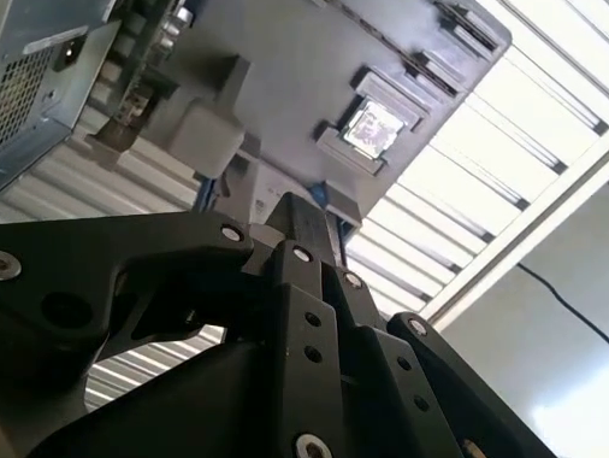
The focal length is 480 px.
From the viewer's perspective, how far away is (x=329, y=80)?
0.337 m

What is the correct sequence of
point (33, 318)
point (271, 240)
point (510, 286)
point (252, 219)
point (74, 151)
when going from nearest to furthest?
point (33, 318)
point (271, 240)
point (252, 219)
point (74, 151)
point (510, 286)

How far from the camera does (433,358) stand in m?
0.107

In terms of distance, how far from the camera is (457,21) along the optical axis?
0.303 metres

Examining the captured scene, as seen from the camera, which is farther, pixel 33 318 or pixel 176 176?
pixel 176 176

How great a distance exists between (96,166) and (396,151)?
0.236 meters

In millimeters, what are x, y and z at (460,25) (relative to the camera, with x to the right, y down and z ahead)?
(98, -127, 303)

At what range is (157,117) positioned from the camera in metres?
0.351

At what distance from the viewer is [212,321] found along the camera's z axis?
0.108 meters

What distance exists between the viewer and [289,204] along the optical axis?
0.504 feet

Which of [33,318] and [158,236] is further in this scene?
[158,236]

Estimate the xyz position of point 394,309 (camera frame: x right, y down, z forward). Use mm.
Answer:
(85, 76, 457)

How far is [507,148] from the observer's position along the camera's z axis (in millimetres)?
377

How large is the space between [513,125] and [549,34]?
66mm

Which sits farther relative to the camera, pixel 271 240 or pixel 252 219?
pixel 252 219

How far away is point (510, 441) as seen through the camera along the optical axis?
0.089 meters

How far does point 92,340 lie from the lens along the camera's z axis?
0.066m

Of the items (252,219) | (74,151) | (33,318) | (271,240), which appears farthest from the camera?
(74,151)

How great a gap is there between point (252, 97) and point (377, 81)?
0.088 m

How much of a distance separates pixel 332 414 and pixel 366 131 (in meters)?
0.295

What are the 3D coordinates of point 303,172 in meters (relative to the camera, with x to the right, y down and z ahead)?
(-0.001, -0.044, 0.372)

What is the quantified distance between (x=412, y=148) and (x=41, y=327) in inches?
13.04

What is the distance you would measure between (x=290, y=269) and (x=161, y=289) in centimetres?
2.9
